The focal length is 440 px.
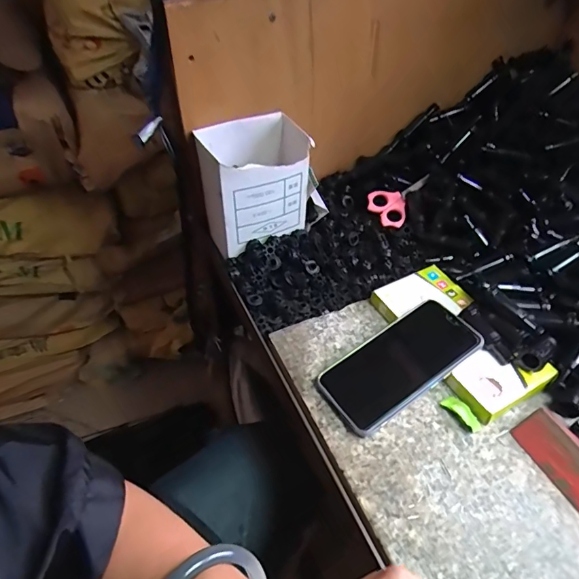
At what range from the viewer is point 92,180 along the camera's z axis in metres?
0.905

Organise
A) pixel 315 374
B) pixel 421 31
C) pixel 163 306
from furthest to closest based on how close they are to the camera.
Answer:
pixel 163 306 → pixel 421 31 → pixel 315 374

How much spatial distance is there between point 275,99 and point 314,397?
1.238 feet

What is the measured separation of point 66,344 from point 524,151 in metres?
1.235

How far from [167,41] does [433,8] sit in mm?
348

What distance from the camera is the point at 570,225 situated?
1.649 feet

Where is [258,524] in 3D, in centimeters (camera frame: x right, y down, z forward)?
(-3.3, 25.3, 46.9)

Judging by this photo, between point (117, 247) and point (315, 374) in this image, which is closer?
point (315, 374)

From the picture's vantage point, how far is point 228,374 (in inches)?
35.45

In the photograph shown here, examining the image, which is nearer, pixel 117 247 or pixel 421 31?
pixel 421 31

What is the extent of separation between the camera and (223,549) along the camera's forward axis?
23.2 cm

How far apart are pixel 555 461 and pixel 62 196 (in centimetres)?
97.3

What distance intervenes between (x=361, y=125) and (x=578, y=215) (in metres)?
0.319

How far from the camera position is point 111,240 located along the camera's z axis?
1034mm

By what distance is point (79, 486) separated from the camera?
26.3 centimetres

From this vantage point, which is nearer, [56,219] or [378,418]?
[378,418]

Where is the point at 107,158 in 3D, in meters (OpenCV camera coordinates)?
(-0.381, -0.274, 0.908)

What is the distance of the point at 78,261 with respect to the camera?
105.6 centimetres

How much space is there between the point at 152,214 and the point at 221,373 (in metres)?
0.427

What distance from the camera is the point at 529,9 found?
2.110ft

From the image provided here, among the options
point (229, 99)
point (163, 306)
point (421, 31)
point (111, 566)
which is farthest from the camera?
point (163, 306)

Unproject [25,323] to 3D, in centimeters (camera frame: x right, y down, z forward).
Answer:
(-70.9, 9.2, 116.9)

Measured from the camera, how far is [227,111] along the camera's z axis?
1.762ft
